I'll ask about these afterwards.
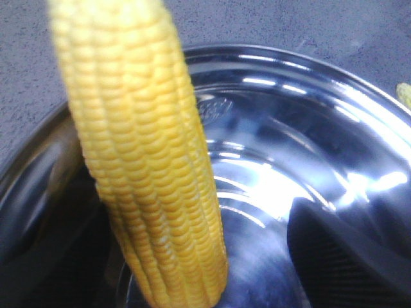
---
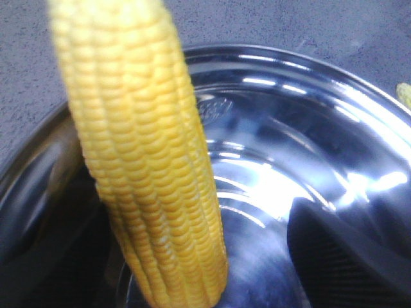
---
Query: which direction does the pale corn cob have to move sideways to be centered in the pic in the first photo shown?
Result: Right
